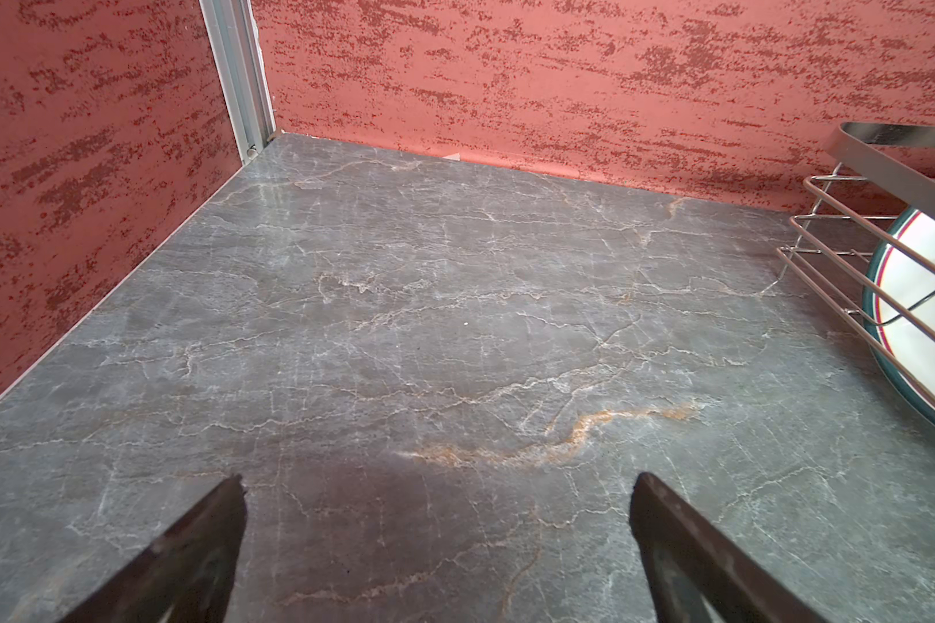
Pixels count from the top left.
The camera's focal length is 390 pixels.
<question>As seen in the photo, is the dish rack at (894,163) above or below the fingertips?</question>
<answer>Above.</answer>
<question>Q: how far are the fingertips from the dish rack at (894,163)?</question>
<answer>Approximately 12 inches.</answer>
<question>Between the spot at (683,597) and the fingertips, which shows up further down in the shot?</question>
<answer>The spot at (683,597).</answer>
